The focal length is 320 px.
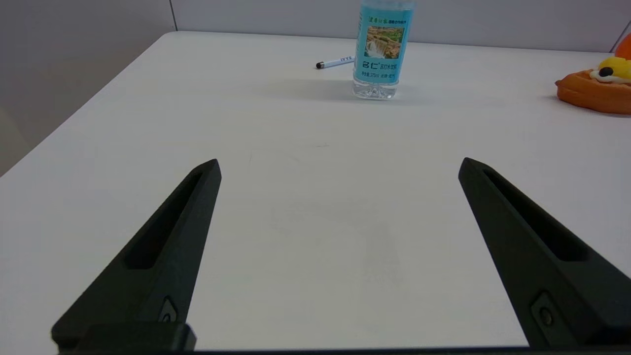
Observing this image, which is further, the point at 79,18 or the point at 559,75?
the point at 79,18

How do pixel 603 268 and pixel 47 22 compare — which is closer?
pixel 603 268

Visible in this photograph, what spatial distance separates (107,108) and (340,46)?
37.1cm

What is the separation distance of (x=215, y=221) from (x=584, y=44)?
72.0cm

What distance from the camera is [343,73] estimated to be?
1.525ft

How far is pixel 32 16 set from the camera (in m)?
0.543

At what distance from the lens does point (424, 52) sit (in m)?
0.550

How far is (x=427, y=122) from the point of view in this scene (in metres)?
0.371

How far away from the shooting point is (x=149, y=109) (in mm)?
362

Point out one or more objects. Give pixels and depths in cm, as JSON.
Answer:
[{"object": "pen", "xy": [336, 62], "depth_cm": 48.6}]

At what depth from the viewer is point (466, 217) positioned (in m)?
0.257

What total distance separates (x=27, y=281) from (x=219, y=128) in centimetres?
20.0

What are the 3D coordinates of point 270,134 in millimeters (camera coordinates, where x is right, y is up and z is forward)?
(-53, 50, 335)

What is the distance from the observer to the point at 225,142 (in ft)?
1.045

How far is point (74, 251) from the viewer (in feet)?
0.702

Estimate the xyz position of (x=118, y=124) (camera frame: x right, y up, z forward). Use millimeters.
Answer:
(-215, 61, 336)

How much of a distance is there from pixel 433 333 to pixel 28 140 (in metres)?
0.909

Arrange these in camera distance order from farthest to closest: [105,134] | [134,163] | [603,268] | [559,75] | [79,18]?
[79,18]
[559,75]
[105,134]
[134,163]
[603,268]
